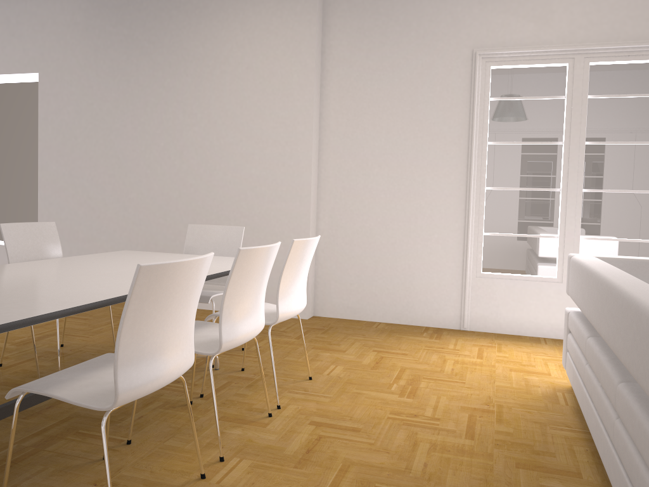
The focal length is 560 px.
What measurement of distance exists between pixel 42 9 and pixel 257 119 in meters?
2.86

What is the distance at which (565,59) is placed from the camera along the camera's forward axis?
4793 millimetres

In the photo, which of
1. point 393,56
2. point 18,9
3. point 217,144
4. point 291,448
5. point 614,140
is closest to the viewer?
point 291,448

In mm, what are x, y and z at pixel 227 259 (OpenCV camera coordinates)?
(-659, 189, 3804)

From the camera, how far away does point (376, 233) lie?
17.5 feet

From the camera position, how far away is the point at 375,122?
17.4ft

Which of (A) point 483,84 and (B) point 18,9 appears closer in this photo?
(A) point 483,84

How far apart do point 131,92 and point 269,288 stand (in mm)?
2510

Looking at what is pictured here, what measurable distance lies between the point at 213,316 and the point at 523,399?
6.22 ft

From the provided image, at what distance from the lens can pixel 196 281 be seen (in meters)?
2.08

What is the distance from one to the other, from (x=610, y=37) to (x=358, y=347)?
331cm

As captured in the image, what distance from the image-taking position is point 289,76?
5.34 metres

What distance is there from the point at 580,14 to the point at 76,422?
4800mm

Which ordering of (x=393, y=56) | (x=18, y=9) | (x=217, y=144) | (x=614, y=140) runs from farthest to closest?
(x=18, y=9) > (x=217, y=144) > (x=393, y=56) > (x=614, y=140)

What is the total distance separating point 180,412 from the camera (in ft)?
9.75

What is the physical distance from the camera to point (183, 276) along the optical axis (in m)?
1.95

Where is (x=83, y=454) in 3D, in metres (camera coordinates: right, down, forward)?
(-1.05, 0.97, 2.45)

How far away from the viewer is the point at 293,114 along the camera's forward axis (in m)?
5.35

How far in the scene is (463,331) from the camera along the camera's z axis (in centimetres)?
506

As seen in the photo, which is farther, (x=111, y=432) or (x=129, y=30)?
(x=129, y=30)

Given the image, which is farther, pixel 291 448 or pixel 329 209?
pixel 329 209

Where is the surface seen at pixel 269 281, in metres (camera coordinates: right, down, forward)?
(-0.54, 0.49, 5.49)

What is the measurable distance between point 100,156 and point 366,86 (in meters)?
2.94
